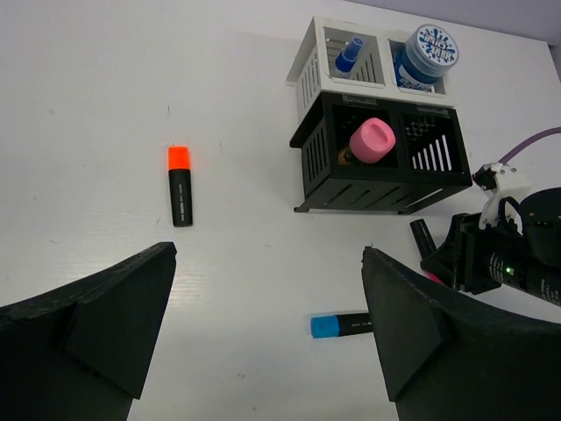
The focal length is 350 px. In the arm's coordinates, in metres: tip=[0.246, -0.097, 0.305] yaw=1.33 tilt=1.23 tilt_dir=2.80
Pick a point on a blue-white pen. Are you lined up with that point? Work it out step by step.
Blue-white pen: pixel (348, 53)
Spot straight below the gripper: (206, 302)
Offset right in the picture ~ 0.129 m
Offset up in the picture ~ 0.279 m
Picture right, in the arm's axes = (cos(yaw), sin(yaw)) = (cos(1.33), sin(1.33)) = (0.238, 0.971)
Picture up, in the arm's axes = (-sin(yaw), cos(yaw)) = (-0.971, 0.238)
Move = offset right * picture right + offset up * picture up = 0.129 * (0.238, 0.971) + 0.279 * (-0.971, 0.238) = (-0.240, 0.192) m
Target = tip + move = (0.246, -0.097) + (-0.240, 0.192) = (0.006, 0.095) m
Length of the move = sqrt((-0.240)**2 + 0.192**2) = 0.307 m
Lined up (within 0.02 m)? 0.307 >= 0.02, so no
